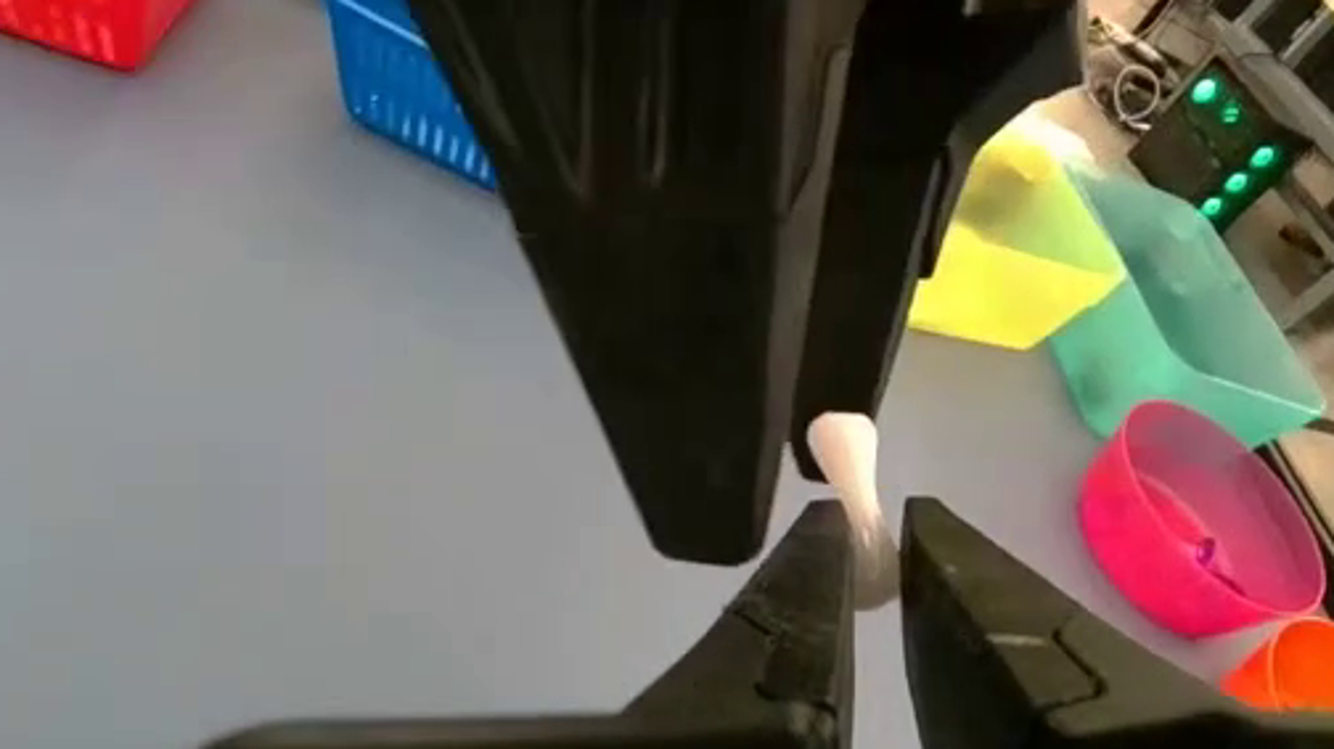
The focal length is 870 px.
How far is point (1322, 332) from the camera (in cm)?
313.3
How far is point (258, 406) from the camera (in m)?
0.27
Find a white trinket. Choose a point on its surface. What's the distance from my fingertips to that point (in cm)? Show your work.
Where the fingertips would meet: at (871, 551), depth ≈ 10.9 cm
White trinket: at (845, 475), depth ≈ 11.4 cm
Ahead = object depth - fingertip depth = 11.4 - 10.9 = 0.5 cm
Right of the fingertips ≈ -0.3 cm
Down from the fingertips ≈ -0.9 cm
Total distance = sqrt(ahead^2 + right^2 + down^2) = sqrt(0.5^2 + (-0.3)^2 + (-0.9)^2) = 1.1 cm
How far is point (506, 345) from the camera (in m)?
0.33
